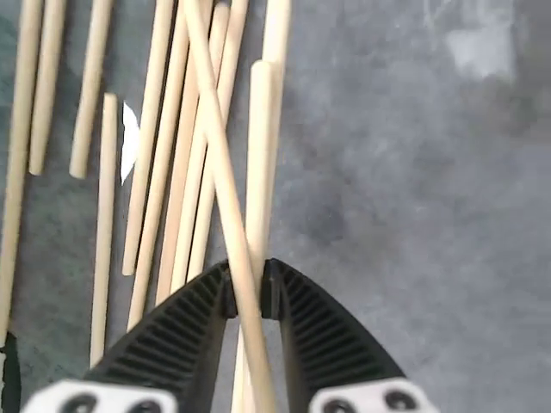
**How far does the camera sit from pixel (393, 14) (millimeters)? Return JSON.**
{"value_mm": 143}

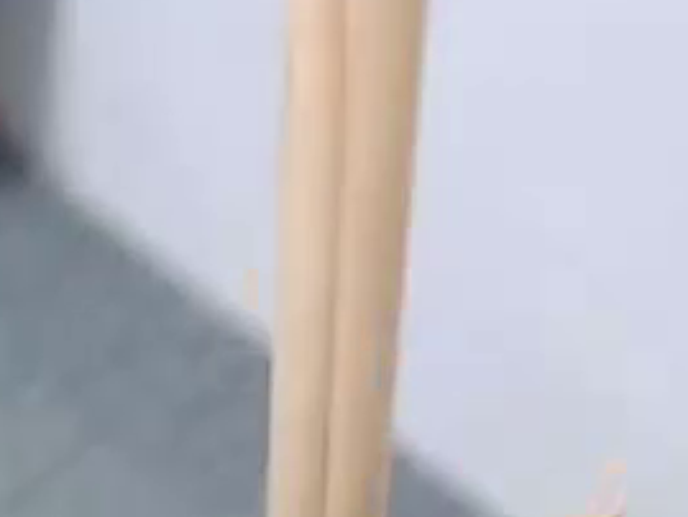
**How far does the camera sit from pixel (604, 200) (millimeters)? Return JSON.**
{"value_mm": 428}

